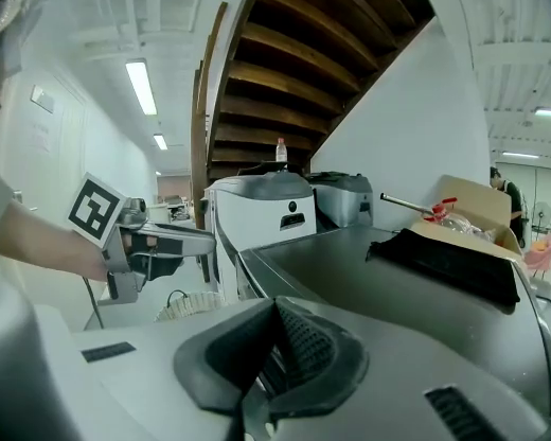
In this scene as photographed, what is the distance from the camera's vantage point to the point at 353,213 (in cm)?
107.8

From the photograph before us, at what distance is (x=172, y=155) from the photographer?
12.337ft

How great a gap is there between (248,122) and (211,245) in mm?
1397

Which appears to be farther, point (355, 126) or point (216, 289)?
point (355, 126)

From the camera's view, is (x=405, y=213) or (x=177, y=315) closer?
(x=177, y=315)

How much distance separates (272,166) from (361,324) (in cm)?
75.8

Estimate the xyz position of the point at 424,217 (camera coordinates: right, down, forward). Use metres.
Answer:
(0.717, -0.011, 0.603)

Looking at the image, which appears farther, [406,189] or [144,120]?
[144,120]

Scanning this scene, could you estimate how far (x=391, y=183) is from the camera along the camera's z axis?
1.186m

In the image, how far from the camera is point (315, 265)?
32.5cm

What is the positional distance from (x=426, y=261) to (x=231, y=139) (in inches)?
59.53

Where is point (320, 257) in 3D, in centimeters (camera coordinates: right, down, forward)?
(10.6, 8.6, 36.4)

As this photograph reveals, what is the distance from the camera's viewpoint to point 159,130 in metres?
2.918

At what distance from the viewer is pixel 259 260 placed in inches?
14.04

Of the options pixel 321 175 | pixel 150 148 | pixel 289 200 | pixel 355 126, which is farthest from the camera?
pixel 150 148

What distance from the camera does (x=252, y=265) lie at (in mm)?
331

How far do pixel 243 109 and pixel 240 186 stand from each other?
0.844 m

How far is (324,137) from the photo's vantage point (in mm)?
1616

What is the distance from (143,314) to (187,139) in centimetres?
406.2

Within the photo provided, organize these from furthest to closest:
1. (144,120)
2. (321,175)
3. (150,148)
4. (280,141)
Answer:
(150,148), (144,120), (321,175), (280,141)

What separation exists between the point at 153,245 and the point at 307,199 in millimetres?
732

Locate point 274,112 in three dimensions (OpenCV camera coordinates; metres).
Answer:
(-0.009, -0.936, 1.238)

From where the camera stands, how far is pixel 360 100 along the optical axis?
1.187 m
